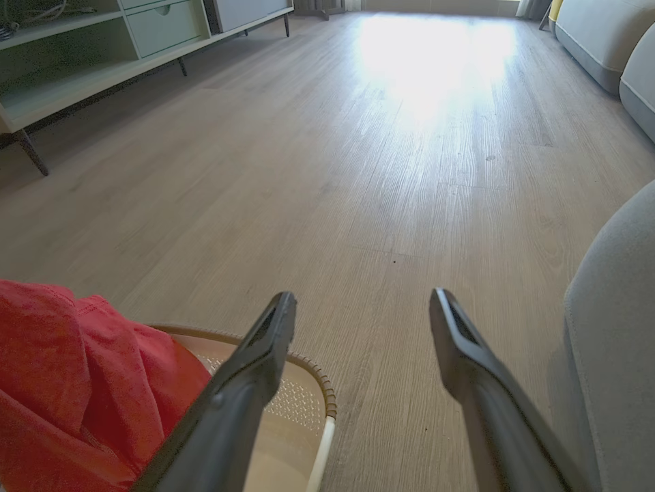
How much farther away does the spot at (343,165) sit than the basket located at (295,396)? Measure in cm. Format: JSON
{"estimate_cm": 63}
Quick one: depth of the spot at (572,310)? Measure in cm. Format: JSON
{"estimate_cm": 40}
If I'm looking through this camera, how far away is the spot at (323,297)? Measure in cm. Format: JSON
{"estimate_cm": 63}
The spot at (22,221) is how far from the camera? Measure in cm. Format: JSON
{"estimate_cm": 92}
